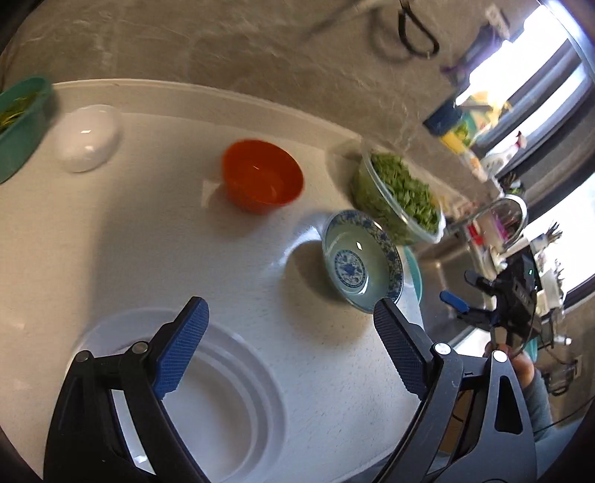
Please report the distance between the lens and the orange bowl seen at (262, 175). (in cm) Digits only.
35.3
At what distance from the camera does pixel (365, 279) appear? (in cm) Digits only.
35.1
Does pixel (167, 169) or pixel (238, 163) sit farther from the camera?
pixel (238, 163)
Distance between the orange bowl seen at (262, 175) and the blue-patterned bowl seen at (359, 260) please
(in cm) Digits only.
20.5
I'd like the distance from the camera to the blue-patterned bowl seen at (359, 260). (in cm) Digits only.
35.9
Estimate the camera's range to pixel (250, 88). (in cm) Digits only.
34.3
